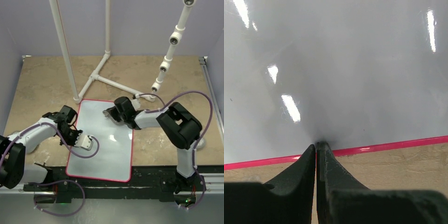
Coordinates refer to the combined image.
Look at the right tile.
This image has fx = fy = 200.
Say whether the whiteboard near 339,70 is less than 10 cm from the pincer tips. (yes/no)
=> yes
